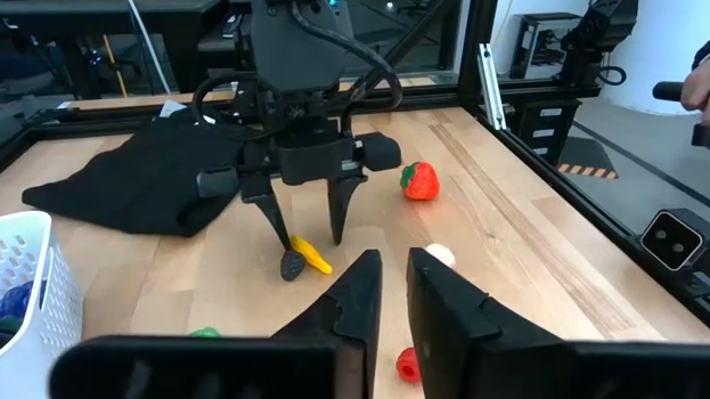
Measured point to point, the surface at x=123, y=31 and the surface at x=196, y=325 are 31.3 inches apart.
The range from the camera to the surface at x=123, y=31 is 32.1 inches.
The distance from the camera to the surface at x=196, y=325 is 11.9 inches.
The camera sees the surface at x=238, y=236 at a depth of 15.5 inches.
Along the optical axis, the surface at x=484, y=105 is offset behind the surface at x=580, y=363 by 24.9 inches.
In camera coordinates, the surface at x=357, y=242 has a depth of 15.1 inches.
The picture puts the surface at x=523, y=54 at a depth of 129.2 inches.
